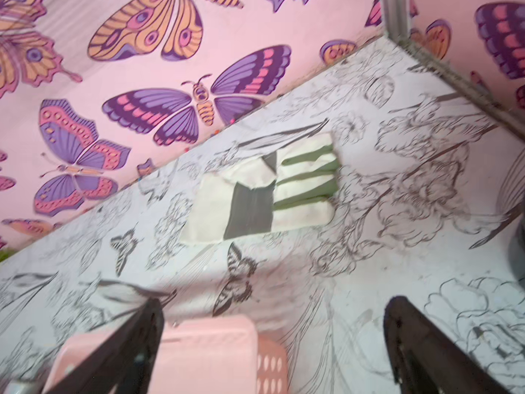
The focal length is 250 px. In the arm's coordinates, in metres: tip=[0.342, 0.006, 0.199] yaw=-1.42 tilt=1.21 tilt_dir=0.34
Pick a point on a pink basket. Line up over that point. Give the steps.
Pink basket: at (272, 368)
Spot straight below the gripper: (365, 362)
Offset right in the image ~ -0.076 m
Offset up in the image ~ -0.005 m
Image right, in the arm's axes = (cos(yaw), sin(yaw)) = (cos(-1.42), sin(-1.42)) = (0.150, -0.989)
Image up, in the arm's axes = (-sin(yaw), cos(yaw)) = (0.989, 0.150)
Move = offset right * image right + offset up * image up = -0.076 * (0.150, -0.989) + (-0.005) * (0.989, 0.150) = (-0.016, 0.074) m
Goal = tip + move = (0.342, 0.006) + (-0.016, 0.074) = (0.326, 0.080) m
Length of the move = sqrt((-0.016)**2 + 0.074**2) = 0.076 m
Lined up before the move (within 0.02 m)? 0.076 >= 0.02, so no
